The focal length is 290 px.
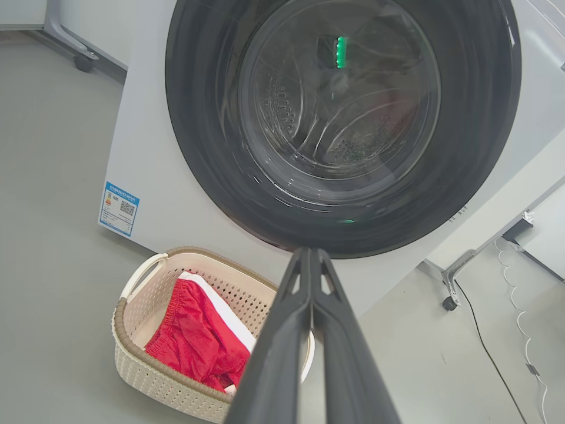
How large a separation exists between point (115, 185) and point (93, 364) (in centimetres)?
28.9

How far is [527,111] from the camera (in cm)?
32.4

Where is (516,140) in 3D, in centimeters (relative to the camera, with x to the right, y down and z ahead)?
(30.3, -9.3, 34.1)

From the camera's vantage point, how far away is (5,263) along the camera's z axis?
0.450 metres

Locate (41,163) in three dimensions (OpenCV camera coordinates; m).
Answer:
(-0.491, -0.099, 0.605)

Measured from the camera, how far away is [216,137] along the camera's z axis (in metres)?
0.411

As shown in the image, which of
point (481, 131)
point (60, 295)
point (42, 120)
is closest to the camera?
point (481, 131)

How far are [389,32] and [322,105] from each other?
0.415ft

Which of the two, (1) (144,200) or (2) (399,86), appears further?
(1) (144,200)

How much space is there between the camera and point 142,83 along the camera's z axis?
1.387ft

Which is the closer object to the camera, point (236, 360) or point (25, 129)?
point (236, 360)

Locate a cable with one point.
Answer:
[488,354]

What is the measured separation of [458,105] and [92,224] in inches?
25.83

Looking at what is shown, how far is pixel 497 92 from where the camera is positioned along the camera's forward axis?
310mm

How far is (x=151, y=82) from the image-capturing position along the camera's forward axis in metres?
0.419

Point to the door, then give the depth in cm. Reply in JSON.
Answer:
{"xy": [341, 123], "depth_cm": 42.1}

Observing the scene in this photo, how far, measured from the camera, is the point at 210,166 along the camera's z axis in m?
0.426

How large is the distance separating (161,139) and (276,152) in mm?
184

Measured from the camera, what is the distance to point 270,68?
398 millimetres
